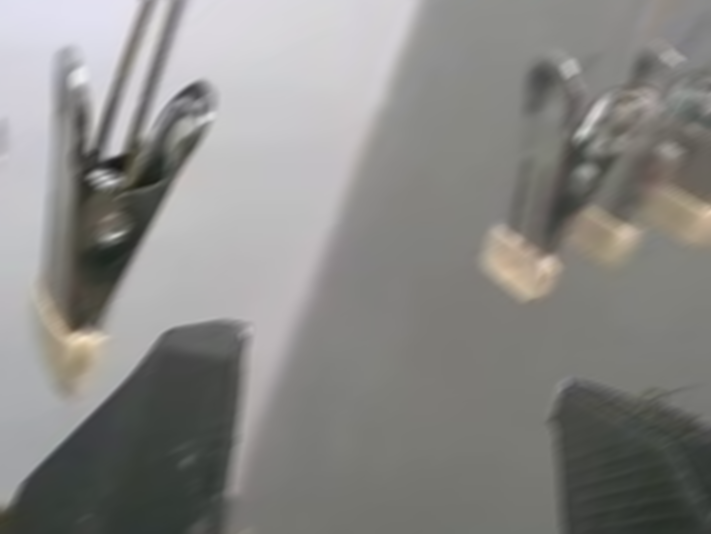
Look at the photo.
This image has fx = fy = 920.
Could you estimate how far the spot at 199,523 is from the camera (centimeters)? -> Roughly 6.5 cm.
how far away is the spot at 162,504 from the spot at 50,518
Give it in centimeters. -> About 0.8 cm.
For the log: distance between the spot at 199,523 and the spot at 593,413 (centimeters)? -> The distance is about 4.6 cm.
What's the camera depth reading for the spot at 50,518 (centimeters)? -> Its depth is about 6.4 cm.
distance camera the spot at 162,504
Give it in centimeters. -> Somewhere near 6.6 cm.
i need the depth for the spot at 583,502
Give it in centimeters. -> 9.2 cm, roughly.
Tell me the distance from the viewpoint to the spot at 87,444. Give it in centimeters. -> Roughly 7.3 cm.
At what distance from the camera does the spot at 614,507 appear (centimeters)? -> Close to 8.5 cm.
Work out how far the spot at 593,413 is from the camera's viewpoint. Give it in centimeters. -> It's roughly 9.4 cm from the lens.
